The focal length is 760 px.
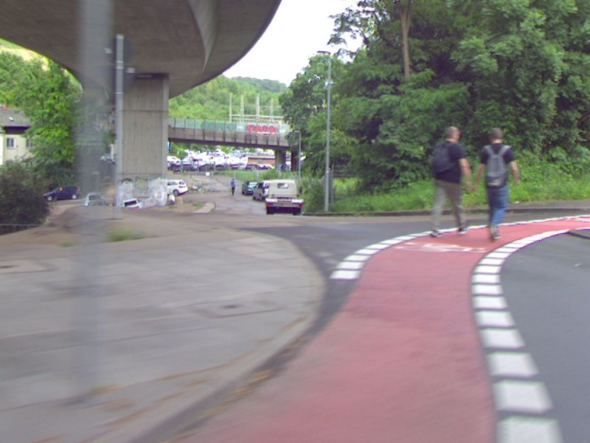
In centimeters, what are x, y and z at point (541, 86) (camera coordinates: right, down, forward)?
(758, -403, 2365)

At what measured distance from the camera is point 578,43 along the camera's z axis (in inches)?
959

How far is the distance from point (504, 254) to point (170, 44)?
37388 mm

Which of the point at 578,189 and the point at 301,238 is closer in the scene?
the point at 301,238

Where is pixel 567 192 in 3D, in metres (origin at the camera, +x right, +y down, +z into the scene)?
(7.83, -0.86, 22.50)

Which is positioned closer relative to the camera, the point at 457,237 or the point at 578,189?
the point at 457,237

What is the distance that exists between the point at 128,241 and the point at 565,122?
1812 cm

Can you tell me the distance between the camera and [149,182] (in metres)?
66.7

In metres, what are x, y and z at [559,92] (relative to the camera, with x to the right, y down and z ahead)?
(8.34, -3.96, 24.34)

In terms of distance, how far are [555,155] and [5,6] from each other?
2128 centimetres

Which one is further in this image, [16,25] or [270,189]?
[270,189]

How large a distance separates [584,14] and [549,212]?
25.9 feet

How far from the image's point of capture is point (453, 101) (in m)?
26.9

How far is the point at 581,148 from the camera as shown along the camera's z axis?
83.6 ft

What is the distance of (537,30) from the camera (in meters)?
22.6

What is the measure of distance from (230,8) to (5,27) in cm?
1523

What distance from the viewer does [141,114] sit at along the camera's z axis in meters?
65.9

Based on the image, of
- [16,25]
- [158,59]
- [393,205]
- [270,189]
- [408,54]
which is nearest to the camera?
[393,205]

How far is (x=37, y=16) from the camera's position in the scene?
3181cm

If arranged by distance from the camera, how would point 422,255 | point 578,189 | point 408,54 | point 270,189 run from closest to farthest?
point 422,255
point 578,189
point 408,54
point 270,189

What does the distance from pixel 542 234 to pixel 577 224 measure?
259 cm

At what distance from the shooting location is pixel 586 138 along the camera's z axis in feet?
85.6

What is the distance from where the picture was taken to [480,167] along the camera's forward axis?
42.2ft
